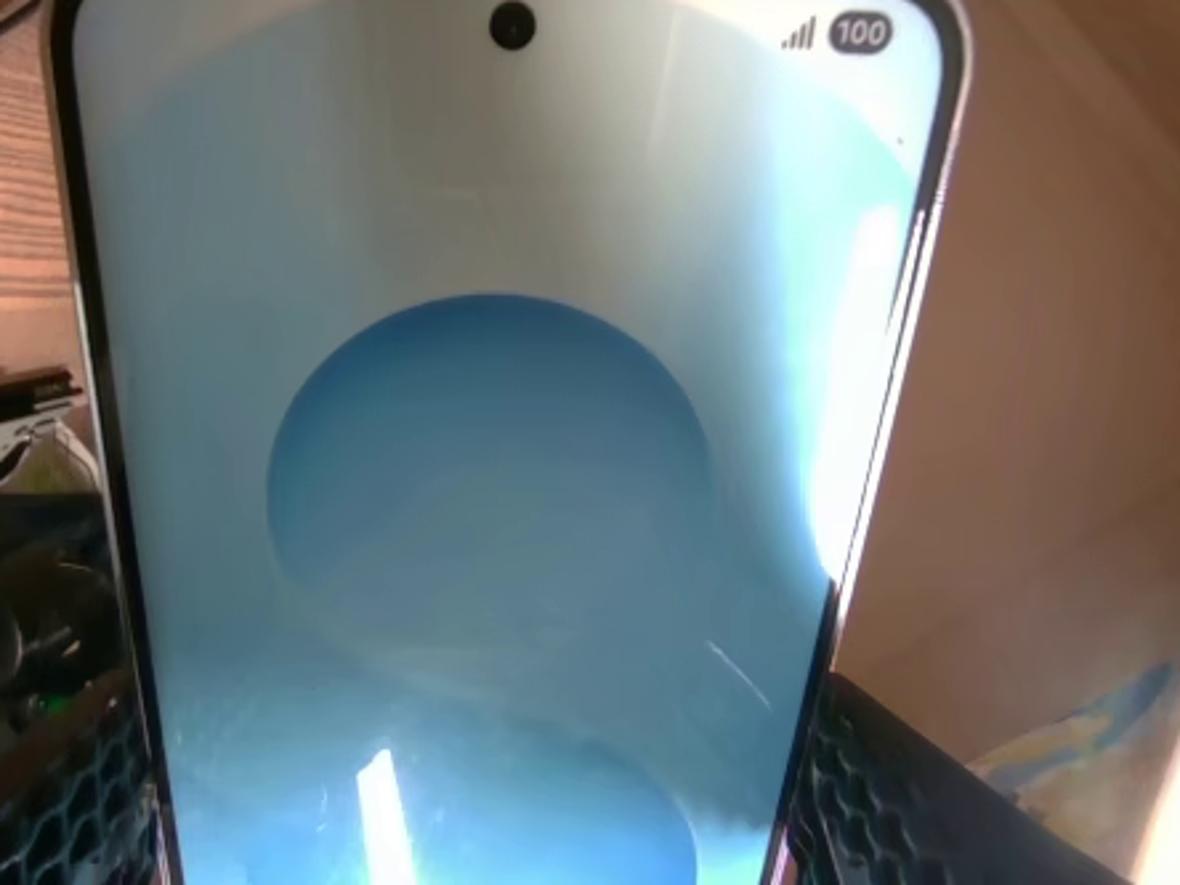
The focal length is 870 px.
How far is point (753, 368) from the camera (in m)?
0.073
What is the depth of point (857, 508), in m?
0.078
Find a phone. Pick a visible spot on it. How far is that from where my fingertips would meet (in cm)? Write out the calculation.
Where the fingertips would meet: pixel (468, 714), depth ≈ 9.5 cm
Phone: pixel (503, 192), depth ≈ 6.9 cm
Forward = object depth − fingertip depth = 6.9 − 9.5 = -2.6 cm
Right of the fingertips ≈ 0.3 cm
Down from the fingertips ≈ -5.1 cm
Straight-line distance = √(forward² + right² + down²) = √((-2.6)² + 0.3² + (-5.1)²) = 5.7 cm
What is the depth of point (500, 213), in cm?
6.9
